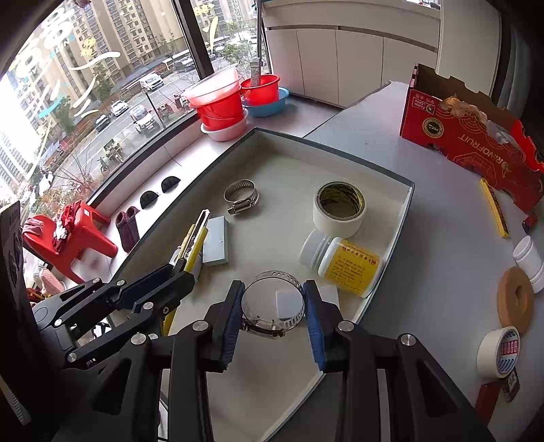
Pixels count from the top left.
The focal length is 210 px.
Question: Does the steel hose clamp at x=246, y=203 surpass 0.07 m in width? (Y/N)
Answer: N.

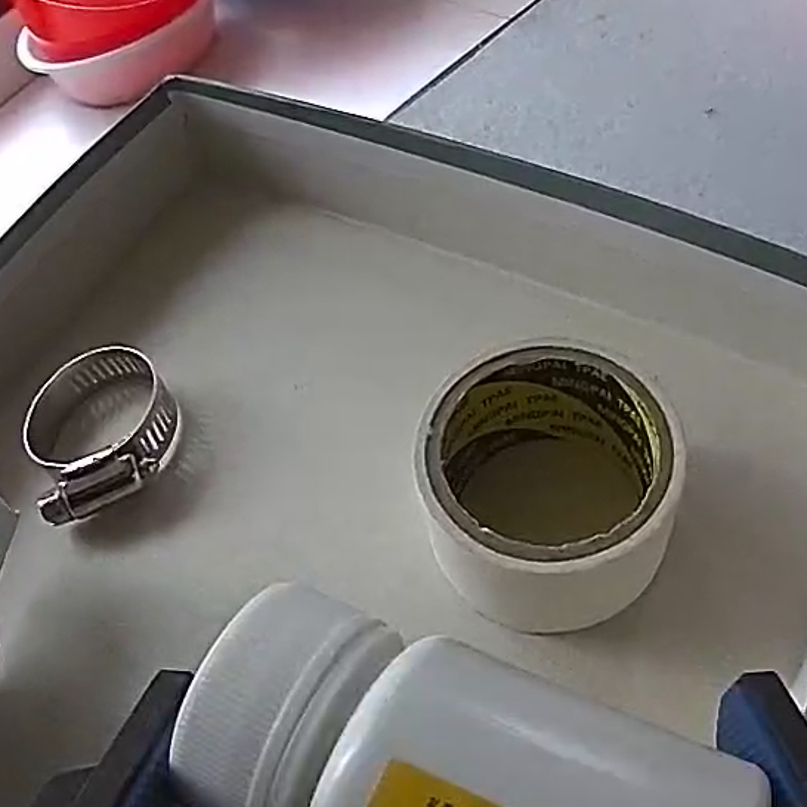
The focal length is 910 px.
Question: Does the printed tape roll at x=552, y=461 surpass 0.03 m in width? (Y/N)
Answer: Y.

